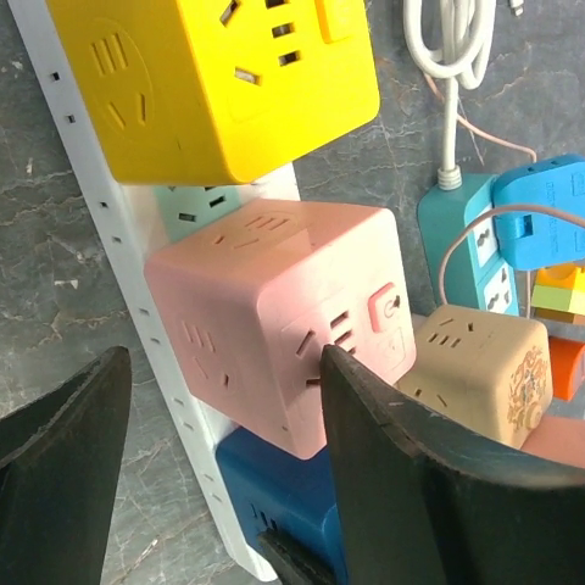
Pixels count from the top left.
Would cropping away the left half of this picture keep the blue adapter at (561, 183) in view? Yes.
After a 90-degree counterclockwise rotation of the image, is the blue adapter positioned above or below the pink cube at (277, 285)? Above.
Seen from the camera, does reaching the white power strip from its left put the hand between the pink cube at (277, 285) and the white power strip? No.
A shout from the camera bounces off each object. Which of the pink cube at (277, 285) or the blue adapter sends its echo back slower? The blue adapter.
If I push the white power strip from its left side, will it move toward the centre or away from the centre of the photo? Toward the centre.
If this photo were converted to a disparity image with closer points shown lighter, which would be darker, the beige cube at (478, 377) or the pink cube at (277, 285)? The beige cube.
